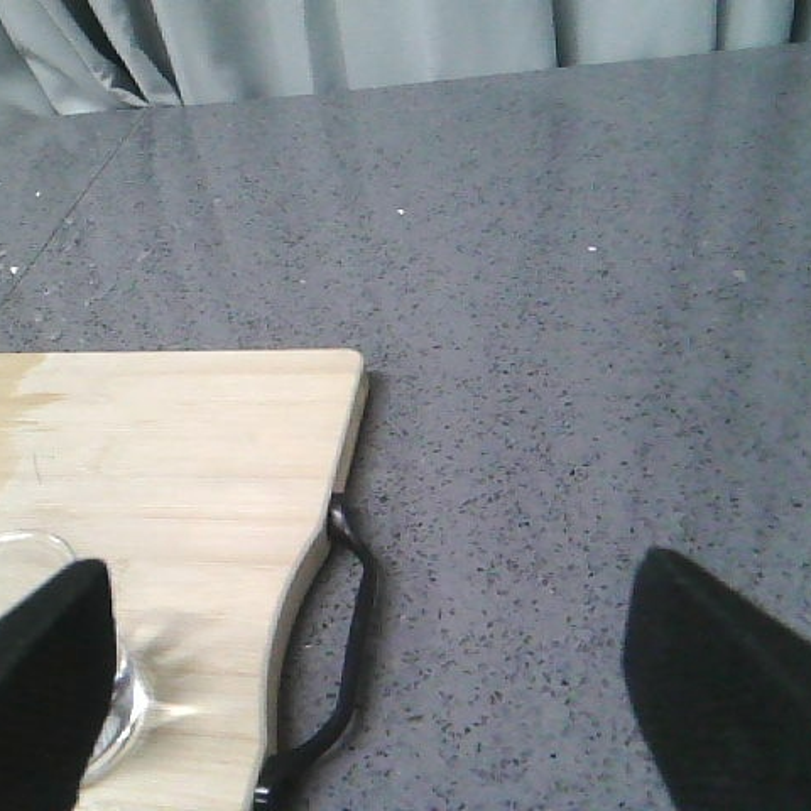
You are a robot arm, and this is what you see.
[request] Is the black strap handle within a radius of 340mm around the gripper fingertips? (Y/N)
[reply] Y
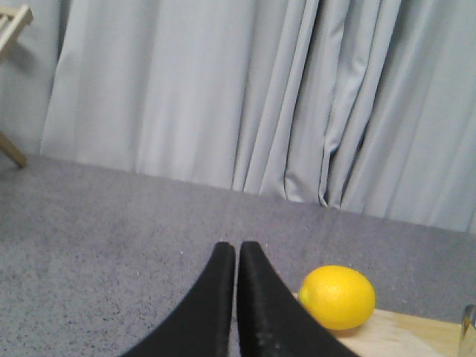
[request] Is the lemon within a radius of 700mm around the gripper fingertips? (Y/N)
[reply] Y
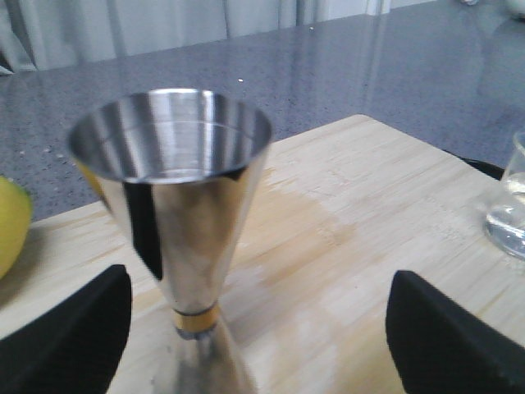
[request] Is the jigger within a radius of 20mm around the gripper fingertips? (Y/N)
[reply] N
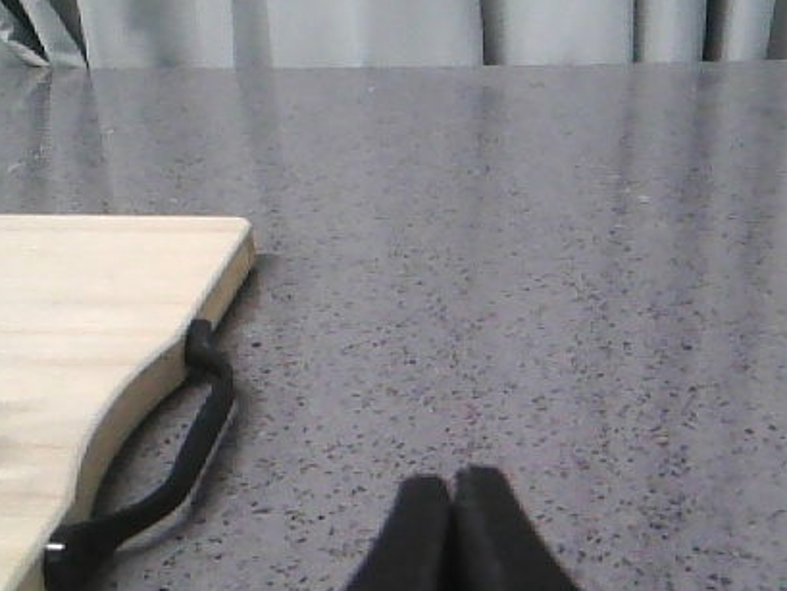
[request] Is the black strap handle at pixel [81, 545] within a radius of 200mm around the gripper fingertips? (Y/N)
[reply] Y
